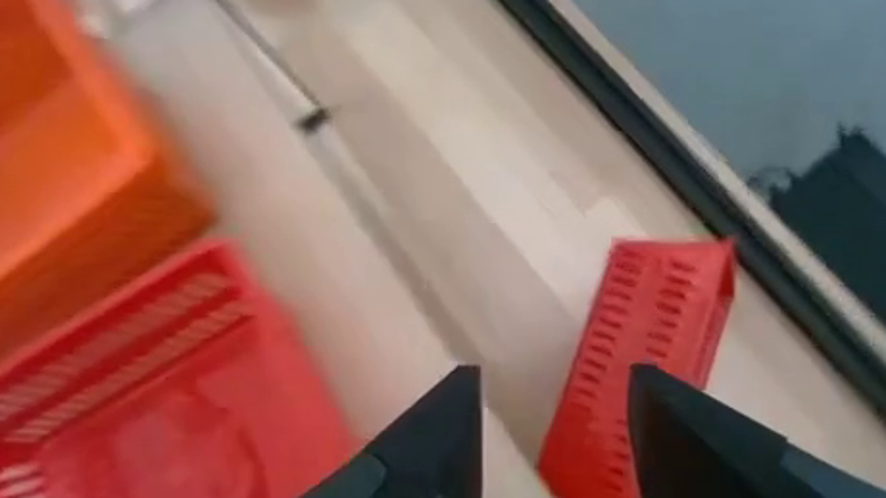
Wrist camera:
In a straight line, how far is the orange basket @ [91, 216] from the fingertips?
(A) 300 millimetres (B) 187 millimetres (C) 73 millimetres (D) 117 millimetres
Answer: B
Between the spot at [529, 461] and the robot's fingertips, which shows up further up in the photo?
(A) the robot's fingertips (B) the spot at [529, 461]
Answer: A
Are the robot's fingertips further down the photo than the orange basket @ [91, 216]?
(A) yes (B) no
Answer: A
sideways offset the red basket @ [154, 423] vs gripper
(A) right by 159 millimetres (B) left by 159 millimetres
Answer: B
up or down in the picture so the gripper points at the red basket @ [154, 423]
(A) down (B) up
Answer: A
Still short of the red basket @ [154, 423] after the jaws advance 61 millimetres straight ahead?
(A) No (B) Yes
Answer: B
